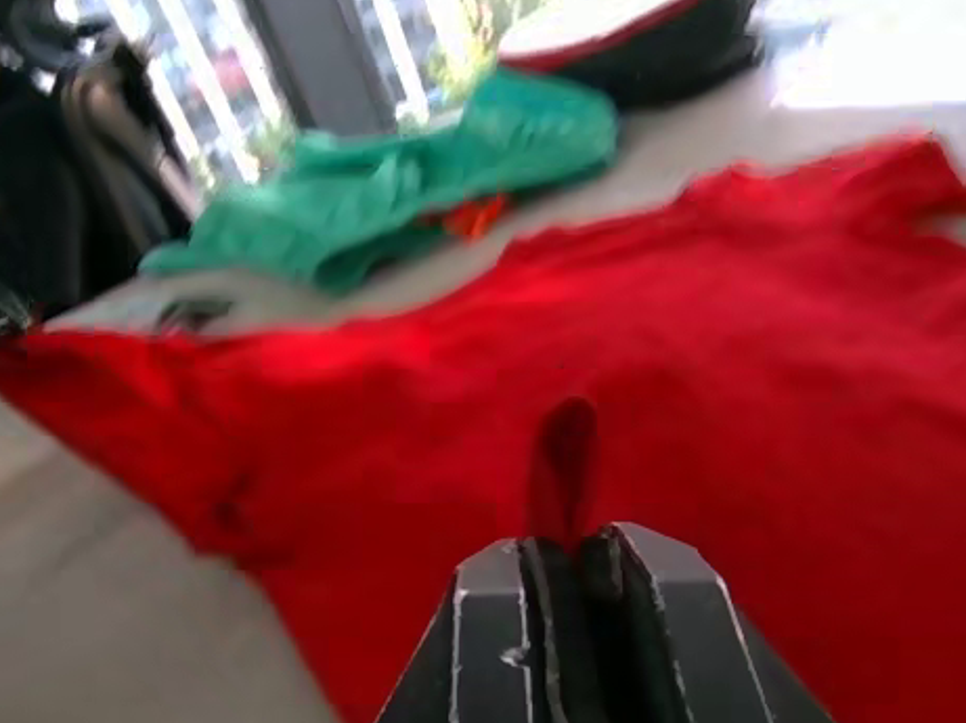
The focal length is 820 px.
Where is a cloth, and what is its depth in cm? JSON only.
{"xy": [336, 216], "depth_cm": 52.0}
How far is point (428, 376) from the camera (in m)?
0.314
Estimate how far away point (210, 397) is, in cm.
33.7
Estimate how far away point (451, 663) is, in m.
0.066
